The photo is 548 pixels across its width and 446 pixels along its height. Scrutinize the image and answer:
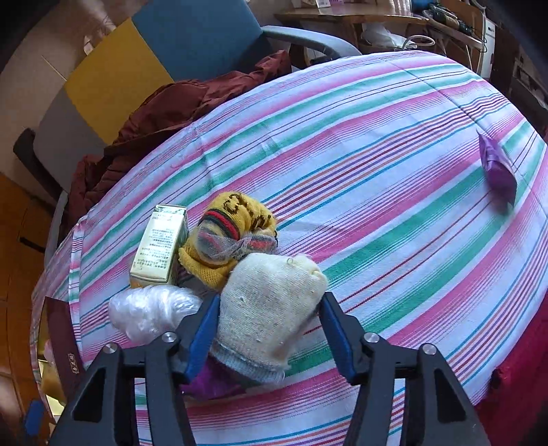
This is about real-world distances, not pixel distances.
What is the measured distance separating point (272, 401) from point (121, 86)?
0.943 metres

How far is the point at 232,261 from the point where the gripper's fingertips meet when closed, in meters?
0.033

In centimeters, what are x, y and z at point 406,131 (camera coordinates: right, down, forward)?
(13.9, -11.0, 16.0)

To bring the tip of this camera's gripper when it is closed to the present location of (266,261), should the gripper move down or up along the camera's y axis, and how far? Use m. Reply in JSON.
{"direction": "up", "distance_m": 0.024}

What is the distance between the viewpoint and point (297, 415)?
107 mm

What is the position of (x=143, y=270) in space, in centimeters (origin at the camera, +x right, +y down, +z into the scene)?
(-9.3, 2.3, 13.6)

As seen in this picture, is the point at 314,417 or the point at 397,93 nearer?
the point at 314,417

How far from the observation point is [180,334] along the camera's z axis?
0.079 meters

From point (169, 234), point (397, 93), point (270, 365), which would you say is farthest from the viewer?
point (397, 93)

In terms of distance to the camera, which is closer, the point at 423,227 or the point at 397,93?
the point at 423,227

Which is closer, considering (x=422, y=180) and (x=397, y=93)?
(x=422, y=180)

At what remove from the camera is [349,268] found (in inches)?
5.46

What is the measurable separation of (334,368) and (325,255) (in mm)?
81

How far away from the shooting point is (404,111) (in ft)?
0.552

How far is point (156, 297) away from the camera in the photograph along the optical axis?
121 millimetres

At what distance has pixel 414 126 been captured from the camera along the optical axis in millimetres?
159

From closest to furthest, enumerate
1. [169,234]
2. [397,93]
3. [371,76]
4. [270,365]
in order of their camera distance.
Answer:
[270,365] < [169,234] < [397,93] < [371,76]

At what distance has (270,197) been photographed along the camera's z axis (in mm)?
181

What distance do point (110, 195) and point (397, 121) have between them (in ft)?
1.462

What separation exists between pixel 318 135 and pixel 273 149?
49 mm

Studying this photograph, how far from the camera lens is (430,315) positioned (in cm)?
10.5

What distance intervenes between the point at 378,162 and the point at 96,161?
2.002 feet

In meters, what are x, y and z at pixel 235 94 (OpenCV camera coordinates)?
(-0.061, -0.269, 0.319)

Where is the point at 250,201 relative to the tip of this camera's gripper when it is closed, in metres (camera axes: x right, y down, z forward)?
(-0.013, -0.062, 0.010)

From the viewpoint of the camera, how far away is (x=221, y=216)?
0.415ft

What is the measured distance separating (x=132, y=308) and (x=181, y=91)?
1.357ft

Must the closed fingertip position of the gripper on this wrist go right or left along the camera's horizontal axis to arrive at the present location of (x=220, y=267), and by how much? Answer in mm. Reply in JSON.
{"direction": "left", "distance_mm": 32}
